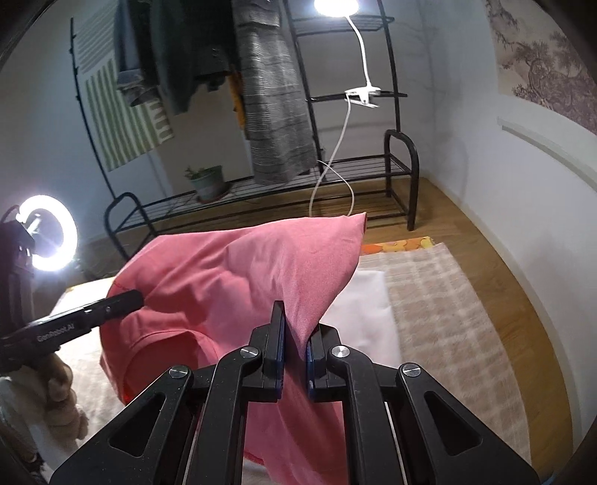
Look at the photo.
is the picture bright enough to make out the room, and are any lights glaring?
bright enough, with glaring lamps
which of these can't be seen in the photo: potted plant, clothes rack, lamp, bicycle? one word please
bicycle
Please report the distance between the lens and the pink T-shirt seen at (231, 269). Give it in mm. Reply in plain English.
Its depth is about 182 millimetres.
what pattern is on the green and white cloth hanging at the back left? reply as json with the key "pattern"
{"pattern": "stripes"}
